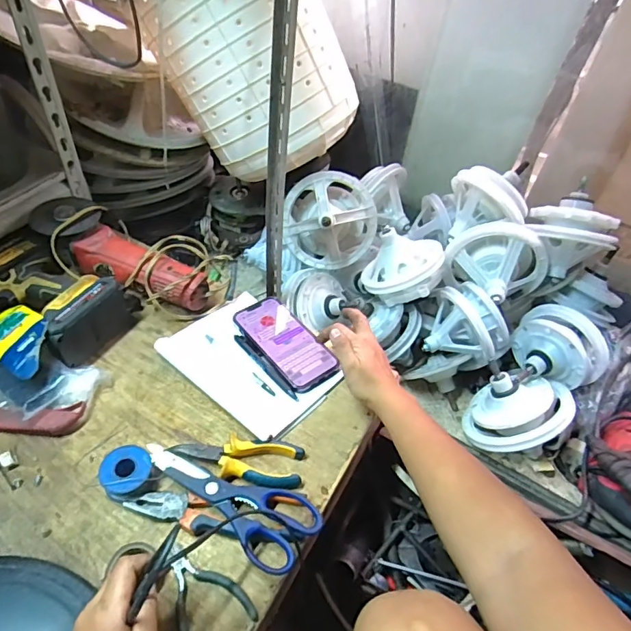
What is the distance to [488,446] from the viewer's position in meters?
0.75

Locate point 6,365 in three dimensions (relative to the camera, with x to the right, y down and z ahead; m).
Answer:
(-0.364, 0.059, 0.550)

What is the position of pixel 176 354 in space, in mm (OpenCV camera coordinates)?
(-191, 53, 640)

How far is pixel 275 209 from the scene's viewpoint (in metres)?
0.67

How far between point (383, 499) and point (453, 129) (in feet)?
2.64

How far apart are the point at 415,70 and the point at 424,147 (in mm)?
167

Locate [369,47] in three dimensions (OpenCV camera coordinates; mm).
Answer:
(97, -476, 831)

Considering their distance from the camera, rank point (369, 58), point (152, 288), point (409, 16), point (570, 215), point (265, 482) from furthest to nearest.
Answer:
point (409, 16)
point (369, 58)
point (570, 215)
point (152, 288)
point (265, 482)

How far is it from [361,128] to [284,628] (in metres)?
0.88

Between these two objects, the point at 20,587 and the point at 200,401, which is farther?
the point at 200,401

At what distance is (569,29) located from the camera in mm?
844

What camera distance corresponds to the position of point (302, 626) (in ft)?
2.25

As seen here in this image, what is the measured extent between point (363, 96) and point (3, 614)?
916mm

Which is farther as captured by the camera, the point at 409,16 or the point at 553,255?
the point at 409,16

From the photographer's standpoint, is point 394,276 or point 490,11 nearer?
point 394,276

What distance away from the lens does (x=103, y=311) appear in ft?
2.05

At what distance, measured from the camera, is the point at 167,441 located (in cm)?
56.5

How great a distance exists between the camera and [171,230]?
3.216 ft

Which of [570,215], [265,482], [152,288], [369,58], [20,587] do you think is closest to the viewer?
[20,587]

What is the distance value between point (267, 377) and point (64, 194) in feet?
1.53

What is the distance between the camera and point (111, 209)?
91.9cm

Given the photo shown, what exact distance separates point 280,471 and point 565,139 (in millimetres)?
921

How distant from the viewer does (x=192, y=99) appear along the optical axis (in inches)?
29.32
